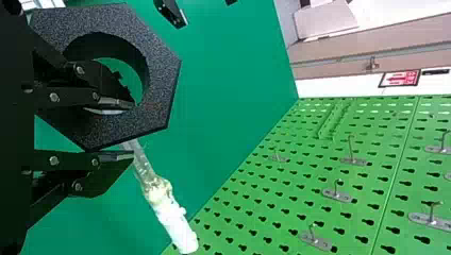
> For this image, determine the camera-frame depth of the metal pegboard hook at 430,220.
Around 49.5cm.
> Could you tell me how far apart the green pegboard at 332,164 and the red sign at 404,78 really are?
Straight line: 91.2cm.
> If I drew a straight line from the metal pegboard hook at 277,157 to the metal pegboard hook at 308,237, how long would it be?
About 34.1cm.
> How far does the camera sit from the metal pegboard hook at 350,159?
72.9cm or so.
